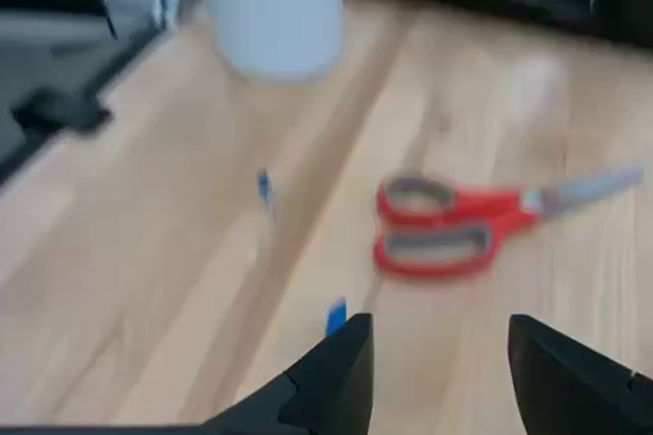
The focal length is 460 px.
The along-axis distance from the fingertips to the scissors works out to 6.2 inches.
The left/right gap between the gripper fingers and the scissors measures 0.9 inches right.
